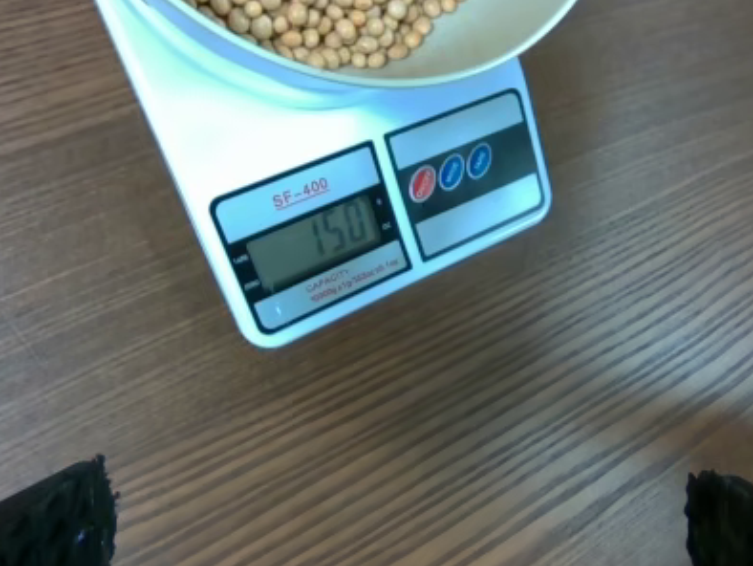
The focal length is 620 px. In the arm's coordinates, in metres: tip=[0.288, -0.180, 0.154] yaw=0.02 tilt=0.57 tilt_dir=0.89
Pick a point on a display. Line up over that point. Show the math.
Display: at (302, 249)
Going straight down, the gripper lands at: (253, 351)
Error right in the picture: about 0.016 m
Error up in the picture: about 0.042 m
Picture right, in the arm's axes = (cos(yaw), sin(yaw)) = (cos(0.02), sin(0.02)) = (1.000, 0.020)
Picture up, in the arm's axes = (-sin(yaw), cos(yaw)) = (-0.020, 1.000)
Move = error right * picture right + error up * picture up = 0.016 * (1.000, 0.020) + 0.042 * (-0.020, 1.000) = (0.015, 0.042) m
Target = tip + move = (0.288, -0.180) + (0.015, 0.042) = (0.303, -0.138) m
Length of the move = sqrt(0.015^2 + 0.042^2) = 0.045 m
Lined up already (within 0.02 m)? 0.045 >= 0.02, so no
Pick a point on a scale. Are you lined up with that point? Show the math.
Scale: at (352, 184)
Going straight down, the gripper lands at: (253, 351)
Error right in the picture: about 0.035 m
Error up in the picture: about 0.067 m
Picture right, in the arm's axes = (cos(yaw), sin(yaw)) = (cos(0.02), sin(0.02)) = (1.000, 0.020)
Picture up, in the arm's axes = (-sin(yaw), cos(yaw)) = (-0.020, 1.000)
Move = error right * picture right + error up * picture up = 0.035 * (1.000, 0.020) + 0.067 * (-0.020, 1.000) = (0.034, 0.068) m
Target = tip + move = (0.288, -0.180) + (0.034, 0.068) = (0.322, -0.112) m
Length of the move = sqrt(0.034^2 + 0.068^2) = 0.076 m
Lined up (within 0.02 m)? 0.076 >= 0.02, so no
